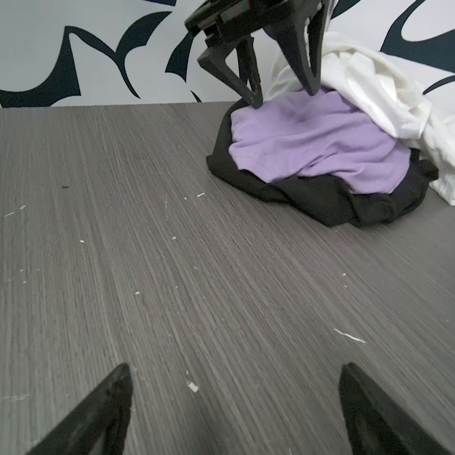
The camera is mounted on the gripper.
As viewed by the camera, the white cloth located at (359, 71) sits, relative to the gripper fingers, on the right.
to line up with the gripper, the black cloth located at (321, 196) should go in the frame to the left.
In order to be centred horizontally, the lavender cloth located at (306, 136) would have to be shifted to the left.
Considering only the image's vertical axis, the way the white cloth located at (359, 71) lies from the black cloth located at (321, 196) is up.
